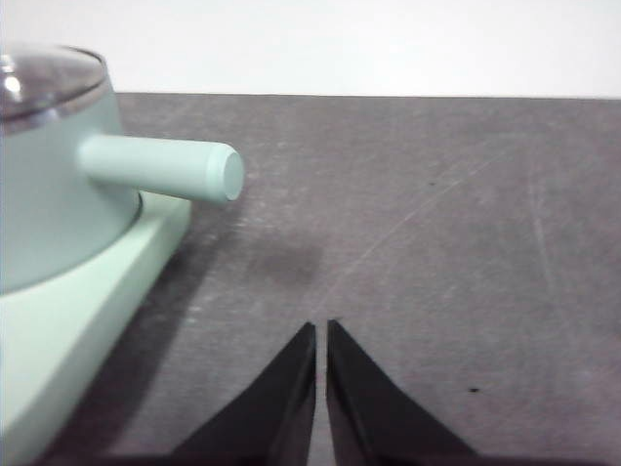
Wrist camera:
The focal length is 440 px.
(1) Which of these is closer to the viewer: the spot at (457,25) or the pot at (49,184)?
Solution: pot at (49,184)
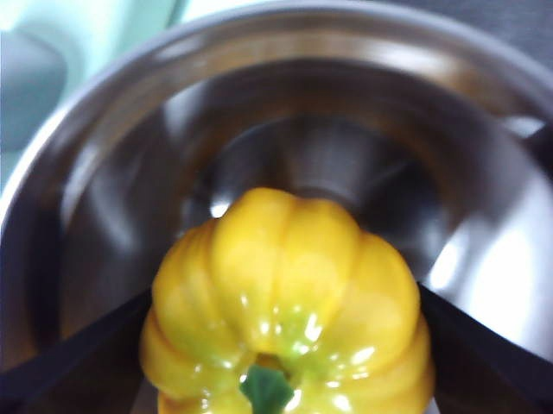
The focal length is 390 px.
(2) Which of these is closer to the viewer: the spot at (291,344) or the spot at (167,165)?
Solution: spot at (291,344)
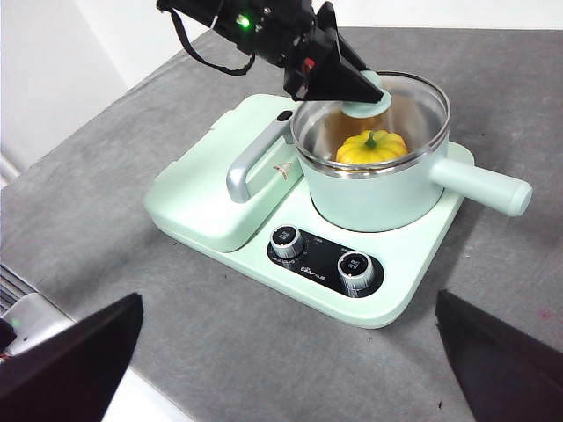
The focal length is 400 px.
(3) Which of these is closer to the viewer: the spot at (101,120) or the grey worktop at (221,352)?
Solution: grey worktop at (221,352)
